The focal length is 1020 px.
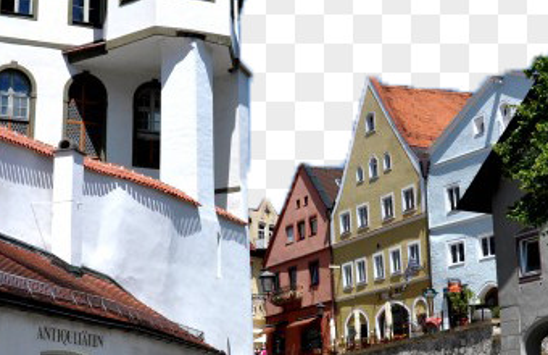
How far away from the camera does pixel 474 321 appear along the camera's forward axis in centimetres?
3764

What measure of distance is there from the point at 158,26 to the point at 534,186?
1391 cm

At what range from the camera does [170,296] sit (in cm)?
2809

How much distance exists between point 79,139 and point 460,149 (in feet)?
66.0

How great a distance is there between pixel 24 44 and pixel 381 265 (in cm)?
2471

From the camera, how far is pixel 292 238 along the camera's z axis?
6149 cm

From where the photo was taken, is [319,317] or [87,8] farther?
[319,317]

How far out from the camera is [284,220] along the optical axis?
62.7m

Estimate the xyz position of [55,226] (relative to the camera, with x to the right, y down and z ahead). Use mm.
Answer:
(-5142, 1155, 23841)

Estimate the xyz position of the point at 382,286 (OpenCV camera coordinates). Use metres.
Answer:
(5.39, 5.40, 50.87)

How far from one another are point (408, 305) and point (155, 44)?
2229 cm

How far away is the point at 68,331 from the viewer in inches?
661

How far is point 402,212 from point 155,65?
2030 cm

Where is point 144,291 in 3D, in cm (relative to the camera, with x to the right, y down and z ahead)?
(-344, 300, 2690)

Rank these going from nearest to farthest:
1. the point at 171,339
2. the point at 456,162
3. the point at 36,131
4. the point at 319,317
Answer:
the point at 171,339
the point at 36,131
the point at 456,162
the point at 319,317

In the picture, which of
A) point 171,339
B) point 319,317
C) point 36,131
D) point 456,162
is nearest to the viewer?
point 171,339

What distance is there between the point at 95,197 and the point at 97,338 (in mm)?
8125

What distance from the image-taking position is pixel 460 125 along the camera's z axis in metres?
46.9

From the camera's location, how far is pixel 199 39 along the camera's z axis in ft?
104

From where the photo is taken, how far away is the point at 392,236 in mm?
50850

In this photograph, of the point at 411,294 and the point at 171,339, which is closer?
the point at 171,339

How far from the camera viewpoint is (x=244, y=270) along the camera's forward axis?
106 feet
